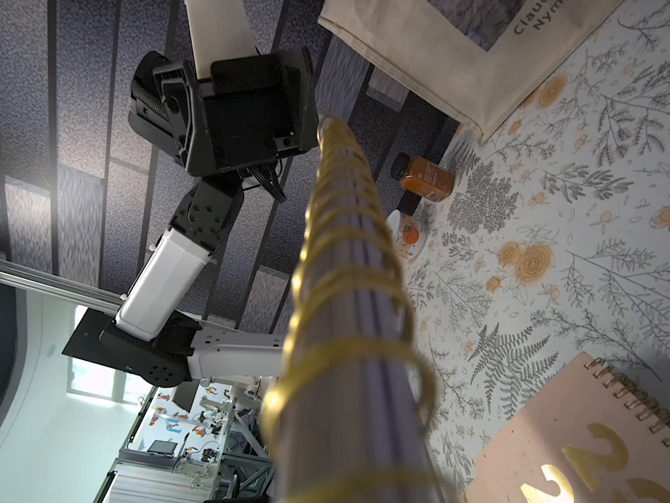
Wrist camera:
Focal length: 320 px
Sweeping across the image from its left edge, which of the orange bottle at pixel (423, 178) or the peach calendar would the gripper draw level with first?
the orange bottle
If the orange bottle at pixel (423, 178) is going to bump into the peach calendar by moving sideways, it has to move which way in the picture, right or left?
right
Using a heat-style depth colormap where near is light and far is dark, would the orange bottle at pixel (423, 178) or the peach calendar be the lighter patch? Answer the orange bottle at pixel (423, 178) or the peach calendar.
the peach calendar
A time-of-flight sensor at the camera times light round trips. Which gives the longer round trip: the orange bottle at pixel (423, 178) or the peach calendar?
the orange bottle
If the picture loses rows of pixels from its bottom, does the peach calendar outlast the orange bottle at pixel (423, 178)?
no
